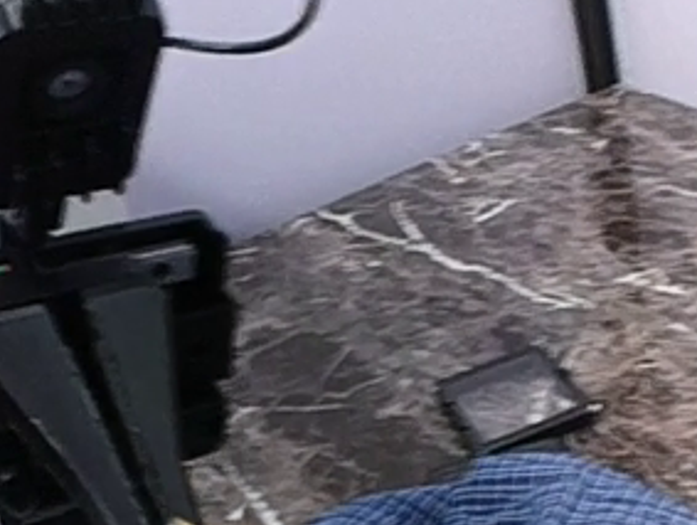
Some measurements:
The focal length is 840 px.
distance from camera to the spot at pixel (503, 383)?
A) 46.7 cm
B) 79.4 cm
A

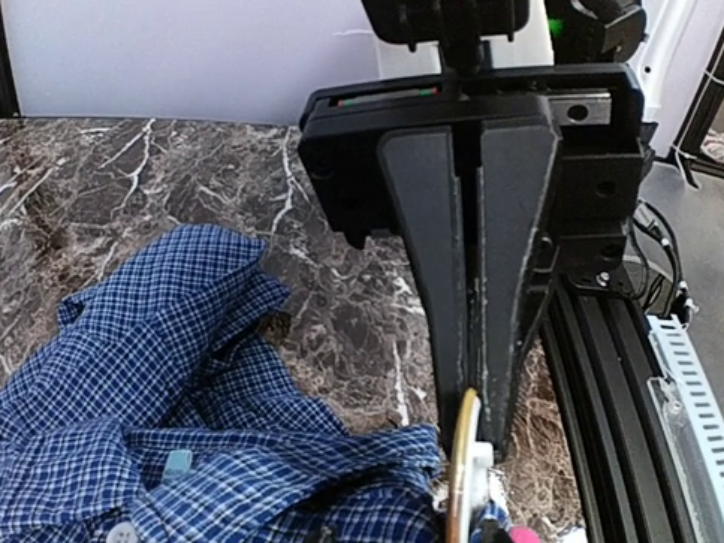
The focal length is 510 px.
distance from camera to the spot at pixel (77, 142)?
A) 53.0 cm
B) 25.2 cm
A

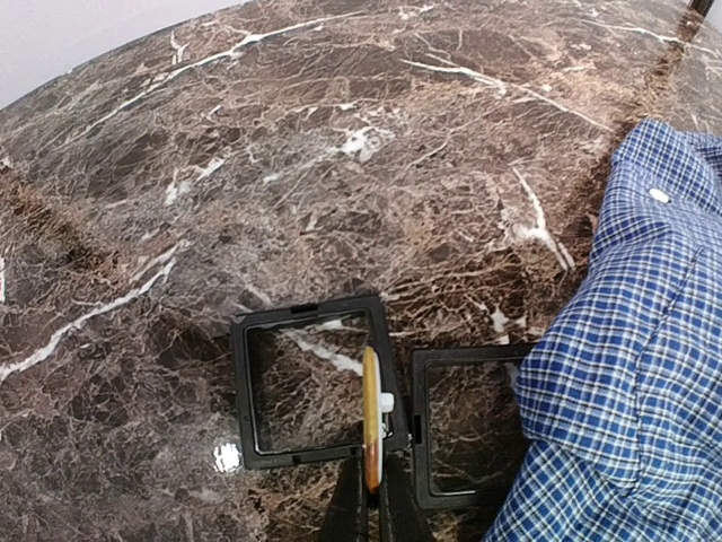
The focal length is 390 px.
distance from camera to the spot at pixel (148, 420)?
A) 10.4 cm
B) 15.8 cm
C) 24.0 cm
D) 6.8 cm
B

